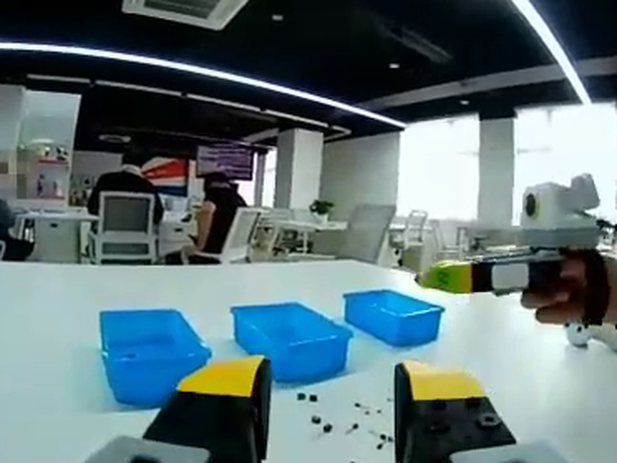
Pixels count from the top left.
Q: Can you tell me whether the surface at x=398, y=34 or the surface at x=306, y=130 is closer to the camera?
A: The surface at x=398, y=34
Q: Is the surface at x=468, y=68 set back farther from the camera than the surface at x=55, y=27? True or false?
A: True
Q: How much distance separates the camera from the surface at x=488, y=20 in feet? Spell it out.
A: Eight feet
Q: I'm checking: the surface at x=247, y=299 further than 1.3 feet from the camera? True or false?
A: True
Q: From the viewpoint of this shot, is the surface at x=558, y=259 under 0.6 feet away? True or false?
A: False
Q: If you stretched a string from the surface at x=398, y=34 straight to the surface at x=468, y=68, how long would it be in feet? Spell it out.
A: Four feet
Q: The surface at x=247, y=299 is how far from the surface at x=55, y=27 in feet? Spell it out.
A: Twelve feet
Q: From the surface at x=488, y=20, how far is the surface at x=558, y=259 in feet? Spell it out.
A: Eleven feet
